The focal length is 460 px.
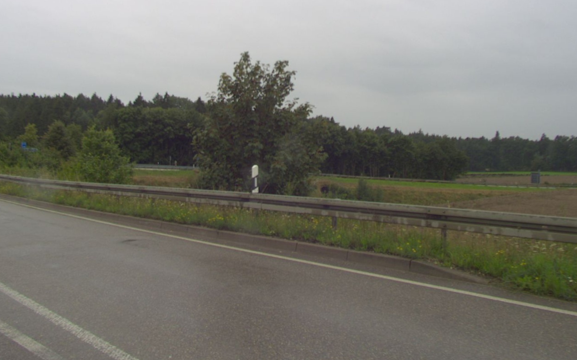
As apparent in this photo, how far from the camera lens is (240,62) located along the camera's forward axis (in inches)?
544

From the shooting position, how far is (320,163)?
1407cm

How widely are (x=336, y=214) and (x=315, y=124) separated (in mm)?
7436

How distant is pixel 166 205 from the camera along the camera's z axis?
11537 millimetres

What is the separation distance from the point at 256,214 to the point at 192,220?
5.04ft

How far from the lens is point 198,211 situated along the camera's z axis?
10.6 meters

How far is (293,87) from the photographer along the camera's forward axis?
52.0 ft

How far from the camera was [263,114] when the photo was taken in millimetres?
16049

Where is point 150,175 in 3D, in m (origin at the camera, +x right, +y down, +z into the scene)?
(-22.26, -0.65, 72.26)

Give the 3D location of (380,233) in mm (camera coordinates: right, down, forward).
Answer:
(2783, 1577, 14383)

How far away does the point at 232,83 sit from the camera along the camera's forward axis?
14250 mm

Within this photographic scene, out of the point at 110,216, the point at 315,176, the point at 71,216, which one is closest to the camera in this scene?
the point at 110,216

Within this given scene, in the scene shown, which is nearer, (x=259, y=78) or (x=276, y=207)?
(x=276, y=207)

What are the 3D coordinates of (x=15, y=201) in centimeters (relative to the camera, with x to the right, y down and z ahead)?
(-1060, 82, 1703)

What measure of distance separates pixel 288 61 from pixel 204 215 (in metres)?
7.48

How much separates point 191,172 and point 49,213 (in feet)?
219

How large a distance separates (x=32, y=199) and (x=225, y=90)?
8.41 metres

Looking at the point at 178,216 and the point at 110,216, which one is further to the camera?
the point at 110,216

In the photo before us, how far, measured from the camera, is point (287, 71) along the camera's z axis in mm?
15800

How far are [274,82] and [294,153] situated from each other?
7.87 ft

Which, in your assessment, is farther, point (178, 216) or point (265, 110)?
point (265, 110)

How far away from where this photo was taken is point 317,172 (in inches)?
555

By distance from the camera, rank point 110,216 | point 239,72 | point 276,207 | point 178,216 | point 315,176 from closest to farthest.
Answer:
point 276,207, point 178,216, point 110,216, point 239,72, point 315,176
